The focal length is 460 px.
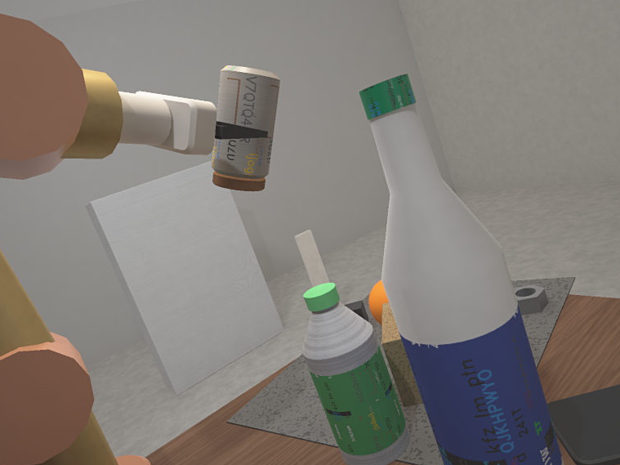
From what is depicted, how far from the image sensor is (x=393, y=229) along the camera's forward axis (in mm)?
278

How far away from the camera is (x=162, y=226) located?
8.121ft

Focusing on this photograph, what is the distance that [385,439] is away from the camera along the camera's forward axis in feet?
1.322

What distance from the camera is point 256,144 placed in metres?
0.530

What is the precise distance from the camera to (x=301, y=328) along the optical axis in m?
2.785

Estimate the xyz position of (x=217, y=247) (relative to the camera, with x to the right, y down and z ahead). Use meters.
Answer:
(-0.522, 0.083, 2.633)

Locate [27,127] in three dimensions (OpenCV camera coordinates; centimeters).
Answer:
(-18.8, -7.0, 31.0)

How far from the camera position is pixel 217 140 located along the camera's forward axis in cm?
53.7

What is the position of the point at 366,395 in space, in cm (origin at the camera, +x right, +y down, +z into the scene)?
(4.8, 13.9, 39.4)

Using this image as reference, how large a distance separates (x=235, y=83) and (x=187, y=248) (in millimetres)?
2129

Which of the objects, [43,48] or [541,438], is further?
[43,48]

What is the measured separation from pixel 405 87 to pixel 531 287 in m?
0.423

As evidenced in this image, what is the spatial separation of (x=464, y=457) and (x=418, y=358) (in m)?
0.068

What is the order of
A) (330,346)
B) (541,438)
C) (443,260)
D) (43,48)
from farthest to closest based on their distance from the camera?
(330,346) > (43,48) > (541,438) > (443,260)

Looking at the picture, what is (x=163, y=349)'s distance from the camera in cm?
245.9

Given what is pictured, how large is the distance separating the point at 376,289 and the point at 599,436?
0.325 meters

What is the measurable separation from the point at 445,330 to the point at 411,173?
9.2 cm

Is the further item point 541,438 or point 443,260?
point 541,438

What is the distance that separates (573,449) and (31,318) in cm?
46.3

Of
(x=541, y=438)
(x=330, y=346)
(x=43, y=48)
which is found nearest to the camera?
(x=541, y=438)

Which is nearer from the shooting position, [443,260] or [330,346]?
[443,260]

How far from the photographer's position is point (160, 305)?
2457mm

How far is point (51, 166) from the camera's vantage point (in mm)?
381
